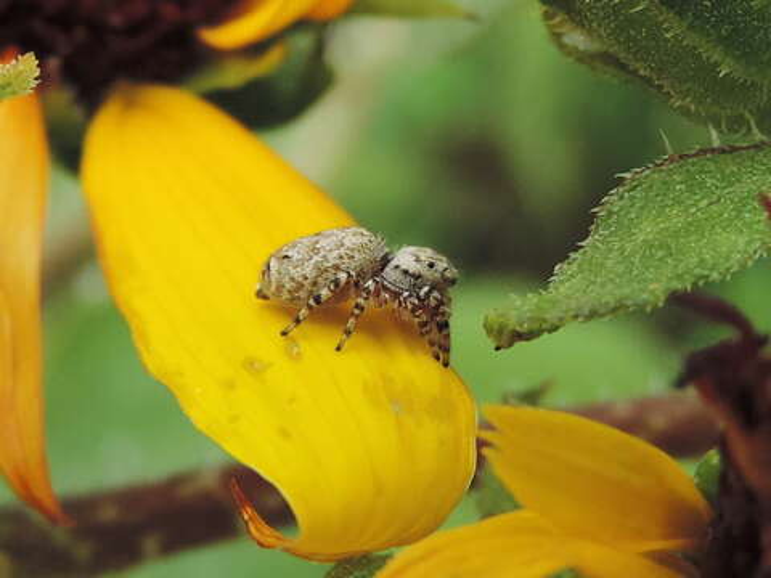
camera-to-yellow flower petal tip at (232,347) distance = 73 mm
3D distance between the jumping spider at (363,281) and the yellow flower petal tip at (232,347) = 6 mm
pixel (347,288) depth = 77 mm
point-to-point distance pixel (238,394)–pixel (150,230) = 11 mm
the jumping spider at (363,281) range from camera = 77 mm
